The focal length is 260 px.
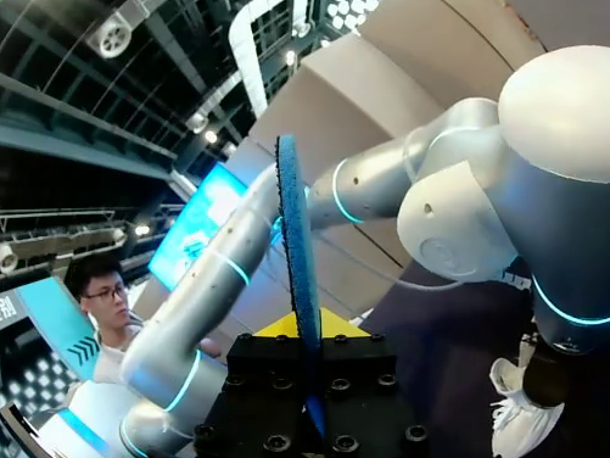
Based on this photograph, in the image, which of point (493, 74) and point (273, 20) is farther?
point (273, 20)

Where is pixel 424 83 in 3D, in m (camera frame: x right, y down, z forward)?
(1.036, -1.258, 1.797)

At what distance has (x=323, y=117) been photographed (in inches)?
66.45

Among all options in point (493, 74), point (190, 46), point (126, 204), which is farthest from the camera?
point (126, 204)

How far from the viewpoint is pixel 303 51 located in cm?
605.9

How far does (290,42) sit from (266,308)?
7.122 meters

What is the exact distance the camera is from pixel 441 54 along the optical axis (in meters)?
1.565

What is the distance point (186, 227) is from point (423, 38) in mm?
2425

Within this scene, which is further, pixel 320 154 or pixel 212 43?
pixel 212 43

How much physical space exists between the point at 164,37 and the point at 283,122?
4.524m

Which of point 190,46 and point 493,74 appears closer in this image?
point 493,74

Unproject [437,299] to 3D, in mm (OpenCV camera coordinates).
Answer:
(391, 212, 670)

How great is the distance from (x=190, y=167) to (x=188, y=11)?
478.3cm

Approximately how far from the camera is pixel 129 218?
22.010 feet

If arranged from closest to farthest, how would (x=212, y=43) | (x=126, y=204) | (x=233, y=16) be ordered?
(x=233, y=16) → (x=212, y=43) → (x=126, y=204)

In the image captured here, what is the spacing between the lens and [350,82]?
1587mm

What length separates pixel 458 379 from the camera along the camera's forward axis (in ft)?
1.345

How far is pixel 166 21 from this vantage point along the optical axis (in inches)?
131.30

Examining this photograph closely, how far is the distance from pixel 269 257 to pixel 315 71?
1502 millimetres

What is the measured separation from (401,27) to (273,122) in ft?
4.572

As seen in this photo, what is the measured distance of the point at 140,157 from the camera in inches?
232.86

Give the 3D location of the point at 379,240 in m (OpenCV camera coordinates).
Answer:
(0.599, 0.097, 2.015)

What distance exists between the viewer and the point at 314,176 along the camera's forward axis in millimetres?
1908
